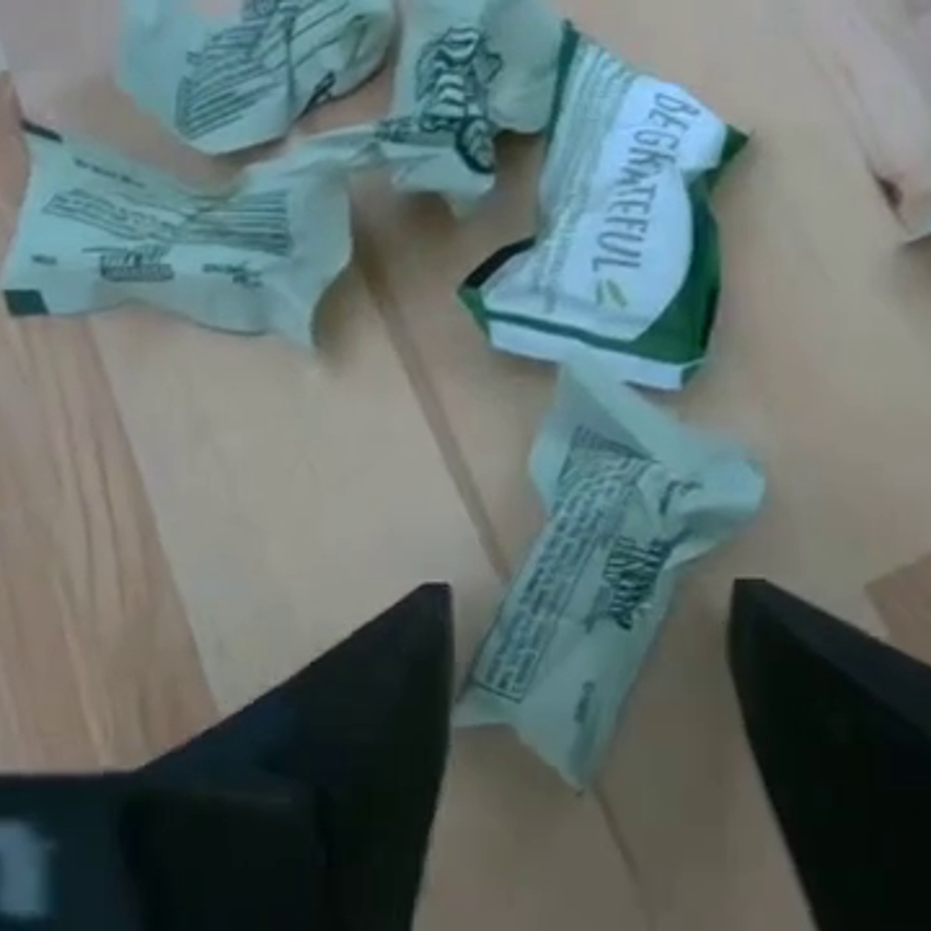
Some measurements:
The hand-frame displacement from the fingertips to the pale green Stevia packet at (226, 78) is 2.3 inches to the left, 2.8 inches up and 2.2 inches forward.
